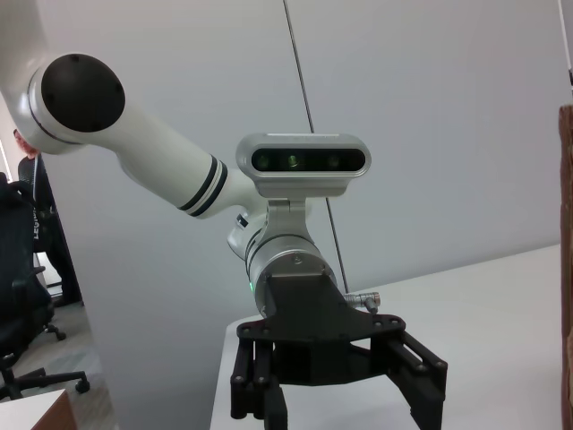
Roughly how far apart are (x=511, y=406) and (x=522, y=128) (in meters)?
0.524

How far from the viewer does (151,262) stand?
2.720 feet

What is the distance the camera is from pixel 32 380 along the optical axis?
2.745 meters

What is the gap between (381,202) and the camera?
2.763 feet

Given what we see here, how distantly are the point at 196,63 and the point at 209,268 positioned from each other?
1.009 feet

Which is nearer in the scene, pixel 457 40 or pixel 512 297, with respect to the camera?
pixel 512 297

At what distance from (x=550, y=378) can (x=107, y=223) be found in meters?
0.622

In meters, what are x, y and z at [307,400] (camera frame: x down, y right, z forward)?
(0.175, 0.014, 0.517)

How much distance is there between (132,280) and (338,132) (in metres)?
0.389

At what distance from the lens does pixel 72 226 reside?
0.817 meters

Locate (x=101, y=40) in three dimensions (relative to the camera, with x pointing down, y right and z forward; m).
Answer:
(-0.253, -0.276, 0.790)

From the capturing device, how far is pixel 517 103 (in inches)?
32.75

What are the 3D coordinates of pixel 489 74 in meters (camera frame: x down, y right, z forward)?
(-0.213, 0.296, 0.824)

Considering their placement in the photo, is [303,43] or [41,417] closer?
[303,43]

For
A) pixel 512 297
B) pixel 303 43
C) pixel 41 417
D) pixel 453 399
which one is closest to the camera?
pixel 453 399

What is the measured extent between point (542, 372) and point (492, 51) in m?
0.520

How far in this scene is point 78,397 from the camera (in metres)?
2.643

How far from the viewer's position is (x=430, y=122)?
83.0 centimetres

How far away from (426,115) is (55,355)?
10.491ft

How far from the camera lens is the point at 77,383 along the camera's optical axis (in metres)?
2.796

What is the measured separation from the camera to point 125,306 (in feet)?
2.744

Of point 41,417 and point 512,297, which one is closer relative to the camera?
point 512,297

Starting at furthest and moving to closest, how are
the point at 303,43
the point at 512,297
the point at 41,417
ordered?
the point at 41,417
the point at 303,43
the point at 512,297
